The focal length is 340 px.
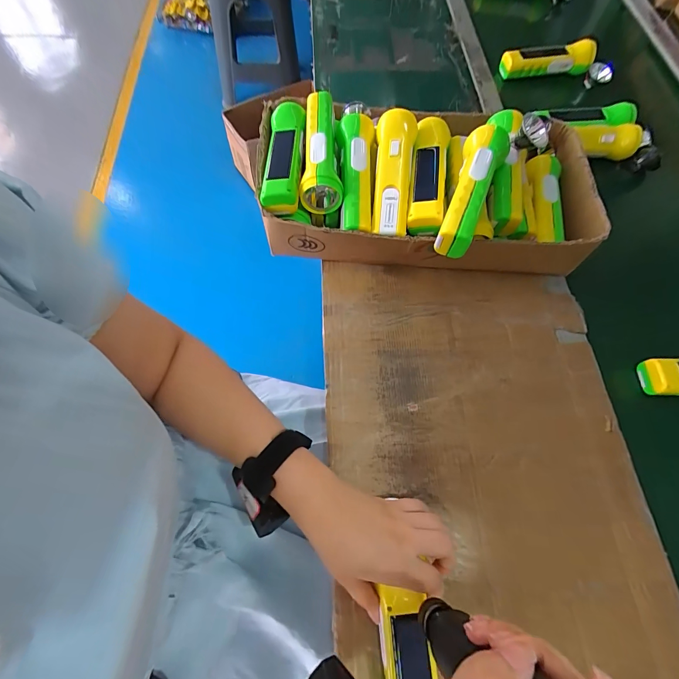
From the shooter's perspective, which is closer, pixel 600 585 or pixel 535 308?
pixel 600 585

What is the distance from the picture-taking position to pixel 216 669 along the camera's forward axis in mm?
340

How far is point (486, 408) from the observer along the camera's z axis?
0.397 meters

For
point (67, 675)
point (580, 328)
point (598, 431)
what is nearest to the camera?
point (67, 675)

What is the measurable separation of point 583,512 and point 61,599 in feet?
1.439

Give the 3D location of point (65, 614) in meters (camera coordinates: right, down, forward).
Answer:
(-0.125, 0.126, 0.156)

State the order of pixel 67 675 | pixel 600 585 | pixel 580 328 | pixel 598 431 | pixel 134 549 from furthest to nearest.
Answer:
pixel 580 328 > pixel 598 431 > pixel 600 585 > pixel 134 549 > pixel 67 675

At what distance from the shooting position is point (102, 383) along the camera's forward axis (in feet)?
0.664

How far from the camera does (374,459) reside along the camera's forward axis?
36.9 cm

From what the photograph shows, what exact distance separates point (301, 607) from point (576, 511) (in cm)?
30.5

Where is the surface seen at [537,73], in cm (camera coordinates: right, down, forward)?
(38.6, -51.7, 66.4)

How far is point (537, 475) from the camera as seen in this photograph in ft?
1.217

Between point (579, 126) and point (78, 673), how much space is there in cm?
82.2

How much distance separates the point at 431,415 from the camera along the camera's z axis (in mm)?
389

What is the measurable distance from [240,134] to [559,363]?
1235 millimetres

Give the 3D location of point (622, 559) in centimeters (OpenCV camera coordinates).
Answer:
(28.4, 22.1, 34.4)

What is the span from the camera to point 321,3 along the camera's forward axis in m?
0.756

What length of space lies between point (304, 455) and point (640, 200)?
3.372 feet

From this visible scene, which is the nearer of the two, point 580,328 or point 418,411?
point 418,411

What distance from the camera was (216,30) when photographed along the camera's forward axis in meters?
1.356

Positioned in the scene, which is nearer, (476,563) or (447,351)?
(476,563)

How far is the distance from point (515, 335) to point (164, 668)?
524mm

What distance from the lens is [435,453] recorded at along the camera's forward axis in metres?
0.374
